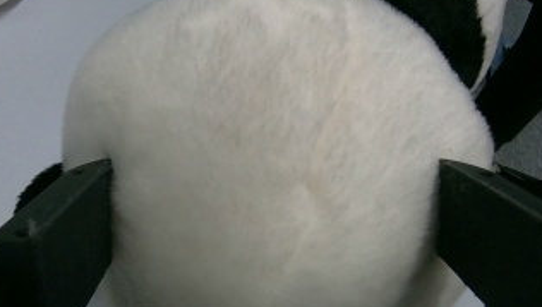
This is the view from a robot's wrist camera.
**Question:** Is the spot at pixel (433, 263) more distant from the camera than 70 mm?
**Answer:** yes

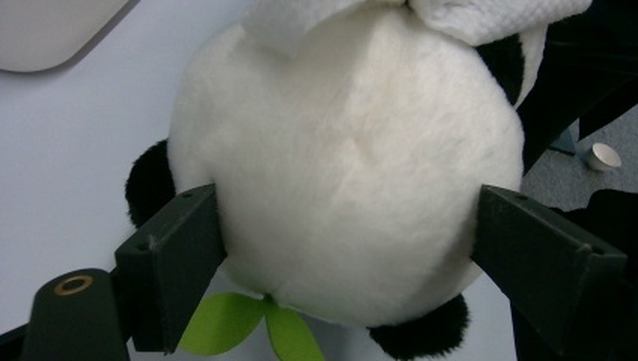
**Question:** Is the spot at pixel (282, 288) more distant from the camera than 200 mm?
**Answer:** no

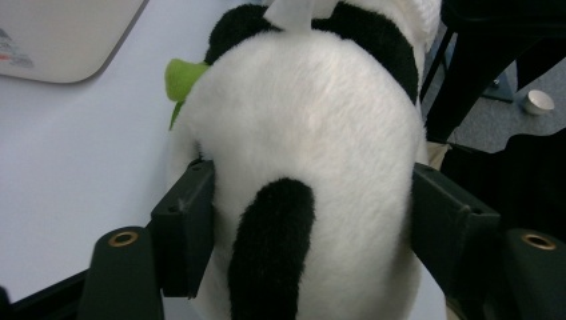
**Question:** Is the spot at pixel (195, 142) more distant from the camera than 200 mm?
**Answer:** no

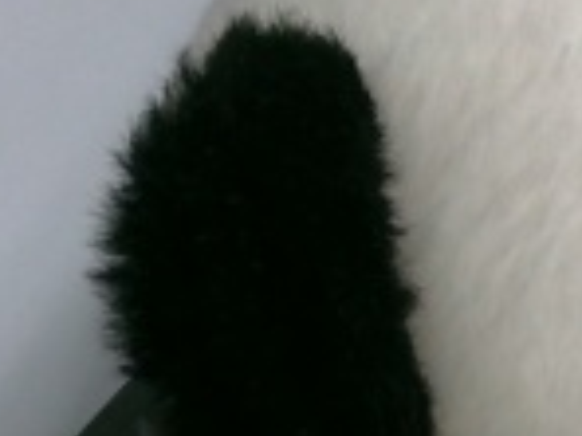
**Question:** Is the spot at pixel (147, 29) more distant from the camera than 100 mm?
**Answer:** yes

